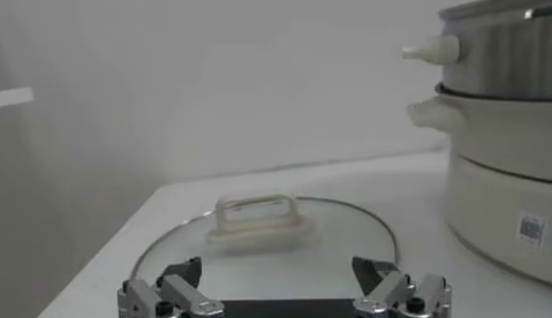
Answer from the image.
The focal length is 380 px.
1. Tell me if the surface at (74, 146) is beyond 400 millimeters from the camera. Answer yes or no.
Yes.
2. distance from camera to the surface at (234, 58)? No need to be exact.
660 millimeters.
3. Give me the range from the camera to the surface at (98, 141). No need to be exact.
712 millimeters.
4. How much farther from the viewer is the surface at (66, 190) than the surface at (286, 23)? No need to be exact.
104 millimeters.
5. Can you tell how far the surface at (498, 232) is from the camera? No need to be exact.
319 millimeters.
6. Where along the depth axis is the surface at (507, 161), counting from the camera? No need to be exact.
302 millimeters.
7. Checking: how far is the surface at (286, 23) from the surface at (98, 141)? No need to be exact.
410 millimeters.
